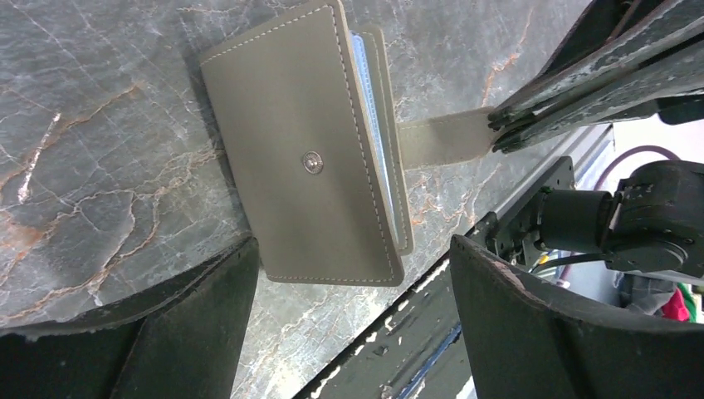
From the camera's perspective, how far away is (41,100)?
124 mm

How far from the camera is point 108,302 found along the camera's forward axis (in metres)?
0.139

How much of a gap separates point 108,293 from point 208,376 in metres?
0.071

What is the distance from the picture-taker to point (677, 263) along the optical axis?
10.52 inches

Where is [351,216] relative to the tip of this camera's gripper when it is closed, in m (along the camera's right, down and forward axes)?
(0.000, -0.013, -0.013)

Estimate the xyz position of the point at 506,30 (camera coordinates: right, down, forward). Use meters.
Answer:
(0.138, -0.158, 0.331)

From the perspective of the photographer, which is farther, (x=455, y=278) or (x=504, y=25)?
(x=504, y=25)

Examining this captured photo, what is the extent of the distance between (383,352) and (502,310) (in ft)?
0.551

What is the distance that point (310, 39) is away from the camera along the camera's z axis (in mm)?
120

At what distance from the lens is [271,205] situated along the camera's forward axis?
0.157 metres

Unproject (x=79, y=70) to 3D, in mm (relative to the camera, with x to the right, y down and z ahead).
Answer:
(-102, -48, 130)

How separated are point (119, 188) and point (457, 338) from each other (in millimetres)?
260

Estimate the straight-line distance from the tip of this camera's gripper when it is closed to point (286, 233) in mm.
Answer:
31

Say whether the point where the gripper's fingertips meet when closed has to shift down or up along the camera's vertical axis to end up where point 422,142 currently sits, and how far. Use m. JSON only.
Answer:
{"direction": "up", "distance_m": 0.042}

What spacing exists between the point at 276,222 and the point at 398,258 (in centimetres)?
6.0

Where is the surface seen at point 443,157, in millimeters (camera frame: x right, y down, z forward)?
(33, -17, 139)

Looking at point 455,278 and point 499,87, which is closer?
point 455,278

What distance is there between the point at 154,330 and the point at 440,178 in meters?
0.233

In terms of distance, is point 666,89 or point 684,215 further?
point 684,215

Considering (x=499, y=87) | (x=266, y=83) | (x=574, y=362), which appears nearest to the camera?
(x=574, y=362)

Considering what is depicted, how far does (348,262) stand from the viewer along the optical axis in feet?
0.477

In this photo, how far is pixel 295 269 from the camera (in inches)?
6.46

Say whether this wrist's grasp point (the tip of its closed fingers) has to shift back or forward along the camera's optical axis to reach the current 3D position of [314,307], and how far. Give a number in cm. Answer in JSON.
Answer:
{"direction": "forward", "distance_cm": 5.5}

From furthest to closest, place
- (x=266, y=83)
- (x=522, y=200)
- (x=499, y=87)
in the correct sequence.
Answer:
1. (x=522, y=200)
2. (x=499, y=87)
3. (x=266, y=83)

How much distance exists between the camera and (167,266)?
0.153 m

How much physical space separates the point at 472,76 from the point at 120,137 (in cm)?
25.8

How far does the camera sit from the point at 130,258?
144 millimetres
